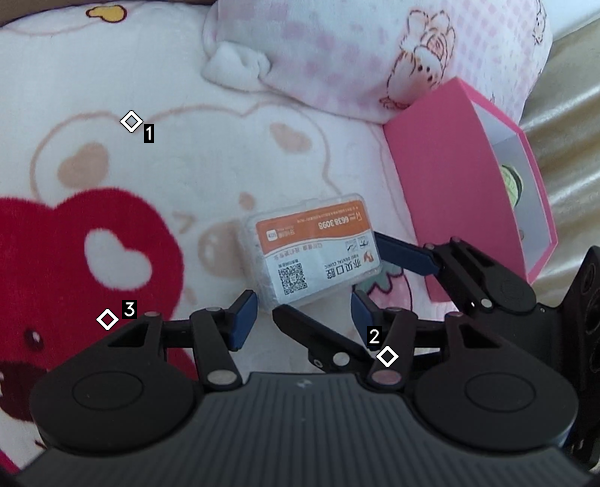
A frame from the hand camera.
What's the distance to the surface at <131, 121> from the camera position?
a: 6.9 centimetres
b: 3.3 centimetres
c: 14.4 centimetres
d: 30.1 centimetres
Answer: c
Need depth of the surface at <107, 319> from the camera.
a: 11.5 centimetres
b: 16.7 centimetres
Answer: a
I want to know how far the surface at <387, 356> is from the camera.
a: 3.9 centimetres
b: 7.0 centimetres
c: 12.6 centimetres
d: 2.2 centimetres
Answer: b
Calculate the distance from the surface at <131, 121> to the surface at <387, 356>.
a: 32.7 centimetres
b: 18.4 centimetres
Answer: b
